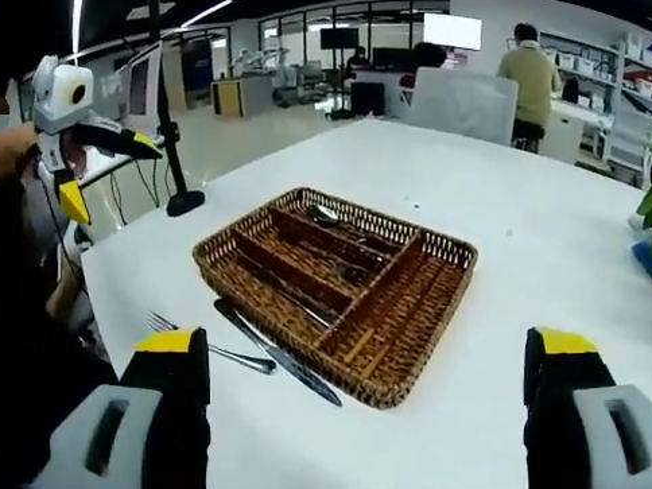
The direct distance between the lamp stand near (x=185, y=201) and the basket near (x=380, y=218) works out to 44.3 cm.
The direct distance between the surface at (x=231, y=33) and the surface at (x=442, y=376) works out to 735.9 cm.
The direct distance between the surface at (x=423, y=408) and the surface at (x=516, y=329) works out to 16.6 cm.
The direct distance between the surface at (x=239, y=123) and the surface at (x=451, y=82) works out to 427.6 cm.
